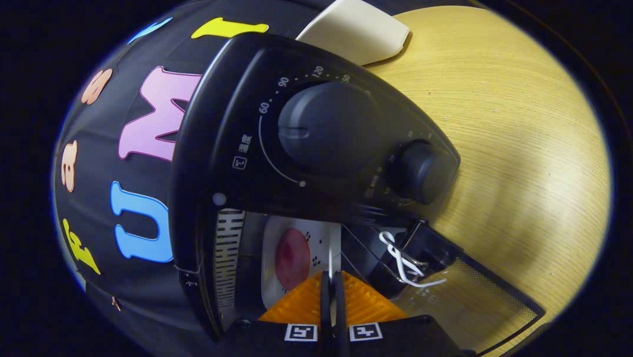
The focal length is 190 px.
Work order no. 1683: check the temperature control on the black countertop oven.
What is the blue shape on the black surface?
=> A letter U
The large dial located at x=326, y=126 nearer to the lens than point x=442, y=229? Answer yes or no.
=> yes
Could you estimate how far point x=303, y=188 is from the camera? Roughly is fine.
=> ~8 cm
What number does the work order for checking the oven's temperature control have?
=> The work order number is 1683.
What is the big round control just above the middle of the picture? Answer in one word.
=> Dial
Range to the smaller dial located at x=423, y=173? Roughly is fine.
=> ~8 cm
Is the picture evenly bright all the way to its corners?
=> No, the corners fade to black around a rounded fisheye view.
